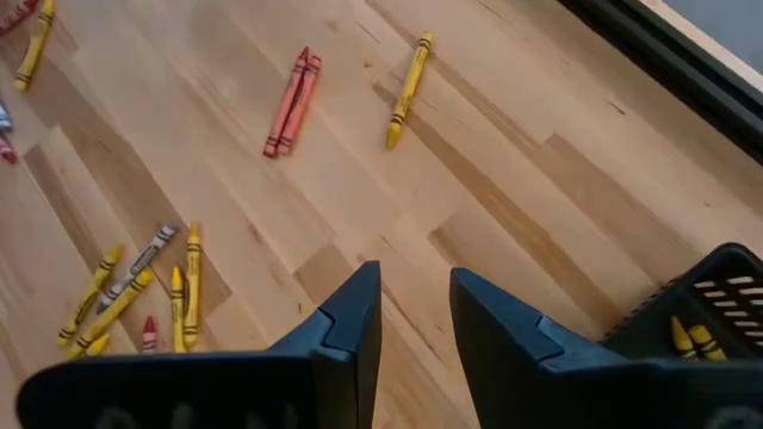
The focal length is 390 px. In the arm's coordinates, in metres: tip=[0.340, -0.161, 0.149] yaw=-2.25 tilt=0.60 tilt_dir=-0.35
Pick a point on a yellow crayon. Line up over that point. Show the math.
Yellow crayon: at (408, 88)
Where the gripper would land: (453, 288)
Offset right in the image ≈ -0.027 m
Offset up in the image ≈ 0.142 m
Image right, in the arm's axes = (cos(yaw), sin(yaw)) = (cos(-2.25), sin(-2.25)) = (-0.628, -0.778)
Image up, in the arm's axes = (-sin(yaw), cos(yaw)) = (0.778, -0.628)
Move = offset right · image right + offset up · image up = -0.027 · (-0.628, -0.778) + 0.142 · (0.778, -0.628) = (0.127, -0.068) m
New position = tip + move = (0.340, -0.161) + (0.127, -0.068) = (0.467, -0.229) m
Distance to move = √(0.127² + (-0.068)²) = 0.144 m
Lined up already (within 0.02 m)? 0.144 ≥ 0.02, so no
